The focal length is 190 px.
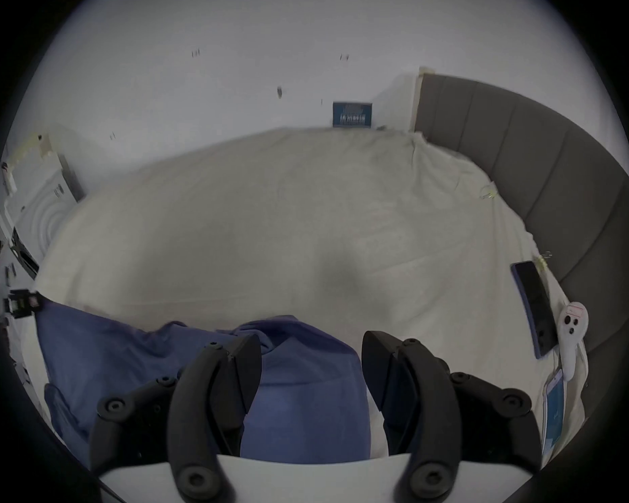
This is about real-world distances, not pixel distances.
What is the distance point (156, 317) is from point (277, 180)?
0.329 meters

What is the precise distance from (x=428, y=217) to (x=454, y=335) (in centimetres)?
19.3

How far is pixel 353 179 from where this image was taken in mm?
360

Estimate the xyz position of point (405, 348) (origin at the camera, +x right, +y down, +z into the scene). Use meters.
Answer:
(0.044, 0.047, 0.078)

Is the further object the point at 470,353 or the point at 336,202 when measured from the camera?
the point at 336,202

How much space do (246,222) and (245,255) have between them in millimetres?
70

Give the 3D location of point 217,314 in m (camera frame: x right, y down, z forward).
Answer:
(-0.112, 0.073, 0.196)

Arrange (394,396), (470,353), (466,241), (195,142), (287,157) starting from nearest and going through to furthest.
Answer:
1. (394,396)
2. (470,353)
3. (466,241)
4. (287,157)
5. (195,142)

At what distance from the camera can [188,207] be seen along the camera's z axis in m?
0.337

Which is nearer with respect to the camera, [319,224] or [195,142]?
[319,224]

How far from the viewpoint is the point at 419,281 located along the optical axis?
0.689ft

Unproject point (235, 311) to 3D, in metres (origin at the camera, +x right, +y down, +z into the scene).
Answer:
(-0.090, 0.068, 0.199)

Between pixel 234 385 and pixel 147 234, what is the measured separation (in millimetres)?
381

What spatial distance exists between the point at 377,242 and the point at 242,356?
217 mm

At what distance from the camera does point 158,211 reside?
341 mm

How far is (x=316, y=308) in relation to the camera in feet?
0.654

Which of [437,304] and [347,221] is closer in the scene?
[437,304]

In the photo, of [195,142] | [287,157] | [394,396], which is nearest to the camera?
[394,396]

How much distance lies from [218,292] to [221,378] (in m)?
0.170

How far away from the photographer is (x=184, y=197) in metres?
0.366

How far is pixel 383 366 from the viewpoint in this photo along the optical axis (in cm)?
8.5

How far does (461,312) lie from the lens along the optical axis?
0.584 ft

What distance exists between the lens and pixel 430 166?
399 millimetres
